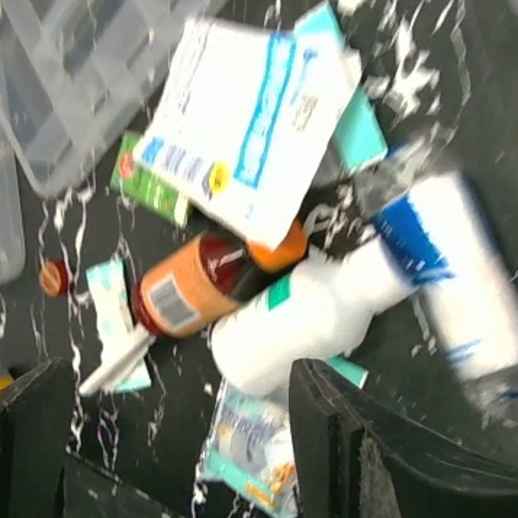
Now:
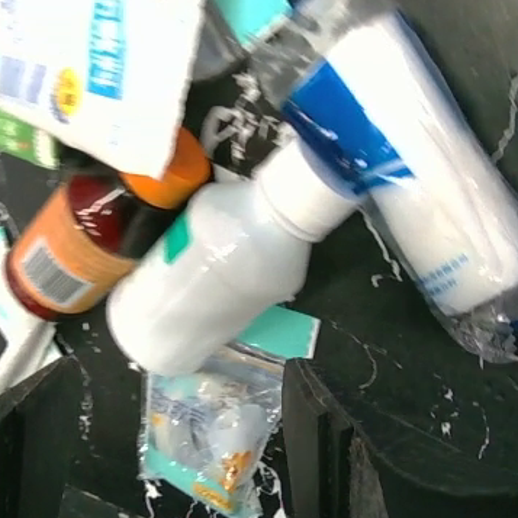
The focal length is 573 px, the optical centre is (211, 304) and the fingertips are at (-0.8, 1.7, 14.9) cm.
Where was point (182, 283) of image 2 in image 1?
[275, 325]
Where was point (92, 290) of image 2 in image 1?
[199, 320]
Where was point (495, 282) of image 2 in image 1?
[501, 360]
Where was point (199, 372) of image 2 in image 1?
[266, 399]
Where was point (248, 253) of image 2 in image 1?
[330, 312]
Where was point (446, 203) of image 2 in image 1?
[474, 301]
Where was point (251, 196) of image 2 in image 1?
[338, 273]
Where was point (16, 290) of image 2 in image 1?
[140, 309]
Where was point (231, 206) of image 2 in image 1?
[322, 278]
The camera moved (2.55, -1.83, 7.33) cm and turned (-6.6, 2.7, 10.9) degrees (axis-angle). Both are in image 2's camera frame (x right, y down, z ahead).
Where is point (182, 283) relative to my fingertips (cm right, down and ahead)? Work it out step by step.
Match in image 1: (275, 325)
Lens distortion: small
Corrected for the turn = (275, 325) rotated by (6.6, -2.7, -10.9) degrees = (245, 249)
Parallax in x = 245 − 182 = 63 px
Pixels from centre = 245 − 211 = 34 px
Depth = (focal length × move right − pixels from centre × move ahead) / parallax = (573 × 2.55 − 34 × 7.33) / 63 = (1461.15 − 249.22) / 63 = 1211.93 / 63 = 19.2 cm
Right of the camera = (x − centre x) × depth / focal length = (182 − 211) × 19.2 / 573 = -1.0 cm
Down from the camera = (y − centre y) × depth / focal length = (283 − 304) × 19.2 / 573 = -0.7 cm
Offset = (right, down, depth) − fingertips = (-1.0, -0.7, 19.2) − (-0.8, 1.7, 14.9) = (-0.2, -2.4, 4.3) cm
Between the fingers? no
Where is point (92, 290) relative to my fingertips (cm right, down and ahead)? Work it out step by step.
Match in image 1: (199, 320)
Lens distortion: small
Corrected for the turn = (199, 320) rotated by (6.6, -2.7, -10.9) degrees = (169, 259)
Parallax in x = 169 − 92 = 77 px
Pixels from centre = 169 − 211 = -42 px
Depth = (focal length × move right − pixels from centre × move ahead) / parallax = (573 × 2.55 − (-42) × 7.33) / 77 = (1461.15 − (-307.86)) / 77 = 1769.01 / 77 = 23.0 cm
Right of the camera = (x − centre x) × depth / focal length = (92 − 211) × 23.0 / 573 = -4.8 cm
Down from the camera = (y − centre y) × depth / focal length = (290 − 304) × 23.0 / 573 = -0.6 cm
Offset = (right, down, depth) − fingertips = (-4.8, -0.6, 23.0) − (-0.8, 1.7, 14.9) = (-4.0, -2.3, 8.1) cm
Between the fingers? no
